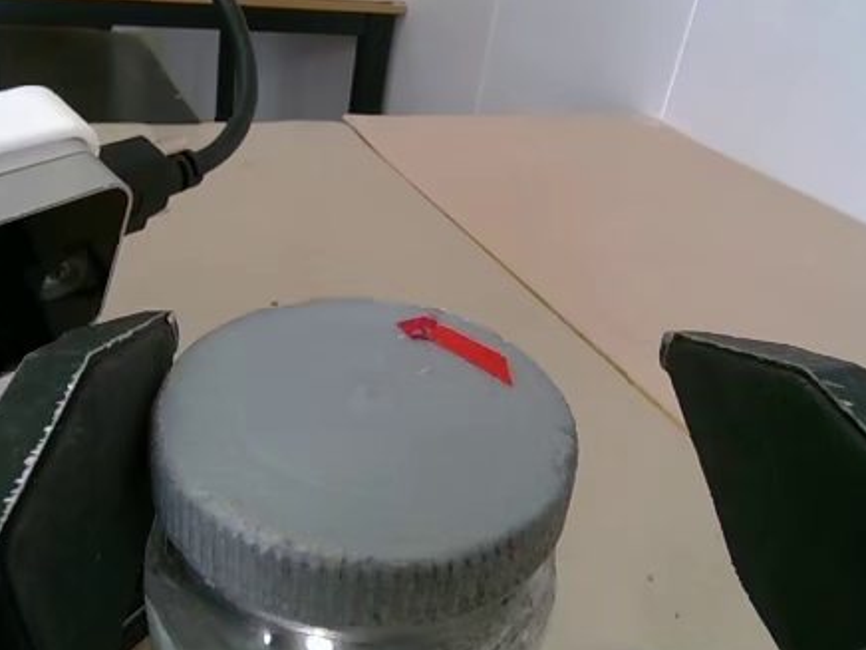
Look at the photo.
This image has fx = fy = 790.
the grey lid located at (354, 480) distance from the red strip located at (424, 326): 3 cm
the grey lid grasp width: 4 cm
